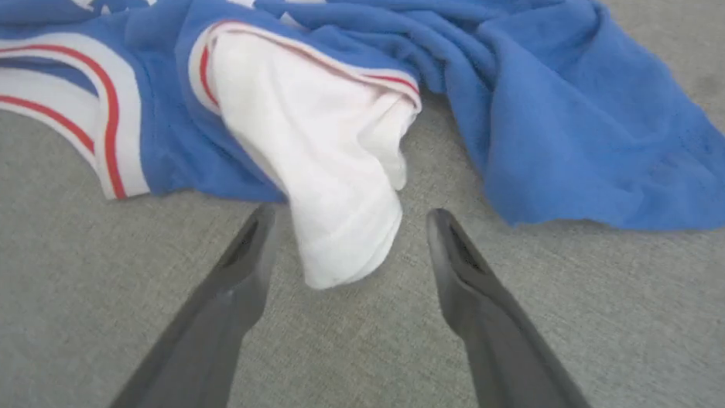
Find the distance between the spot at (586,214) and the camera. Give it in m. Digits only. 0.157
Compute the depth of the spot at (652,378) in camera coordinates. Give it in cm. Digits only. 14.9
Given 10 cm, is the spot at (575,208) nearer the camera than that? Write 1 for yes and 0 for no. 0
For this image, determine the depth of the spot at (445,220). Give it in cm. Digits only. 10.3
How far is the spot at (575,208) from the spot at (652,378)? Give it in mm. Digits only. 68
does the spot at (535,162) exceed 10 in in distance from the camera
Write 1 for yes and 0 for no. 0
